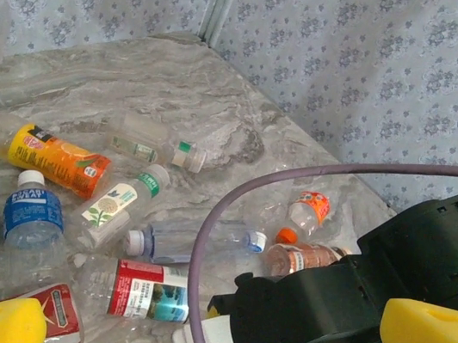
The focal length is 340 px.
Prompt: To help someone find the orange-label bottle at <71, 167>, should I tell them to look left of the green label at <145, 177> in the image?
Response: yes

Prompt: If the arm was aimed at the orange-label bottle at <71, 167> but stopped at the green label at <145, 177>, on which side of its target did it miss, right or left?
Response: right

